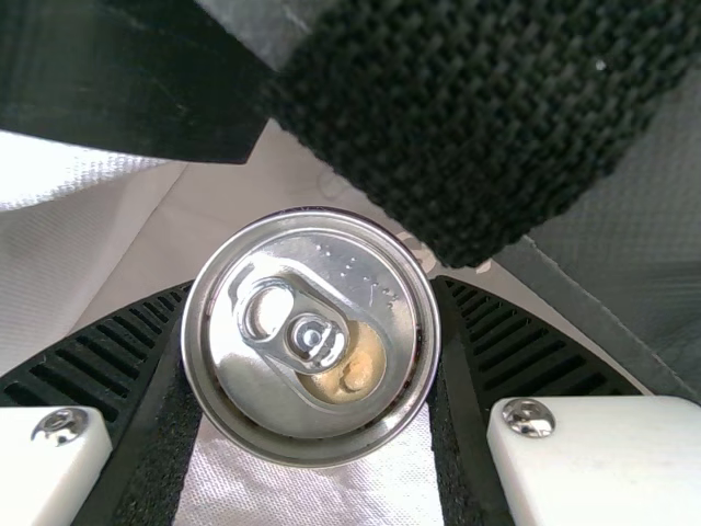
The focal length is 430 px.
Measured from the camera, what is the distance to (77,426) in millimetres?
63

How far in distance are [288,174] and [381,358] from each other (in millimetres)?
241

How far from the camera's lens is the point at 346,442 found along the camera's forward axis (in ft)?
0.300

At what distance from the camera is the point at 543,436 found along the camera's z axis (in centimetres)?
6.1

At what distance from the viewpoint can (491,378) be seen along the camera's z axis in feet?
0.261

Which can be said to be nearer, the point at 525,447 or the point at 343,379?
the point at 525,447

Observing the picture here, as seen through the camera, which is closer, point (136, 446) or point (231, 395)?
point (136, 446)

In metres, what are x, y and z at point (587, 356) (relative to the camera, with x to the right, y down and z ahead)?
(0.044, 0.018, 0.079)

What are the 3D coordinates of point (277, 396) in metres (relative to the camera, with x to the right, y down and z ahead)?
(-0.016, 0.029, 0.092)

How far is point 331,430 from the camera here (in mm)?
92

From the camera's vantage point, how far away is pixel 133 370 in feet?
0.274

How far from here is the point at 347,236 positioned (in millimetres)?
94

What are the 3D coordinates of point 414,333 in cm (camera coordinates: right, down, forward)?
(1.4, 1.5, 9.2)

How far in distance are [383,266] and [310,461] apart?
44mm

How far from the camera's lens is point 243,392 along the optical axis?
9.2cm

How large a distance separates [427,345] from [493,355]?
0.54 inches

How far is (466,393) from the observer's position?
7.8cm

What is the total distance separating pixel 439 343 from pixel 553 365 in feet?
0.074

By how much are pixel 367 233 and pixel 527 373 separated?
1.64 inches

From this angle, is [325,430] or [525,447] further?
[325,430]
